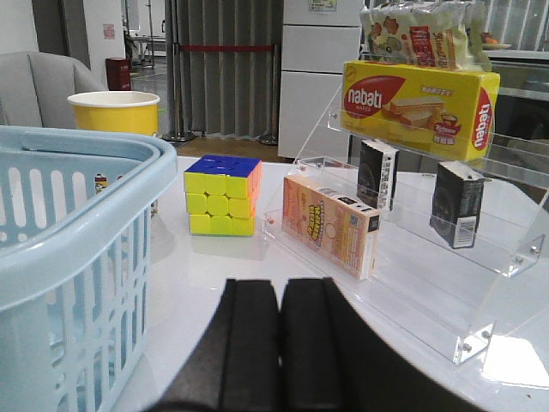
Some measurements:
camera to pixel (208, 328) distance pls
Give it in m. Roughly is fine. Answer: Roughly 0.09 metres.
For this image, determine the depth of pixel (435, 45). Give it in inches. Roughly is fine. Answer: 19 inches.
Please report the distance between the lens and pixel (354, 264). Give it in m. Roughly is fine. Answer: About 0.48 metres from the camera.
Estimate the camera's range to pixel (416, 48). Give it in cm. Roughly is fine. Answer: It's about 51 centimetres away.
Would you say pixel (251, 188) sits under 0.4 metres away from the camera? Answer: no
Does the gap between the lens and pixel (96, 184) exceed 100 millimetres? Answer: yes
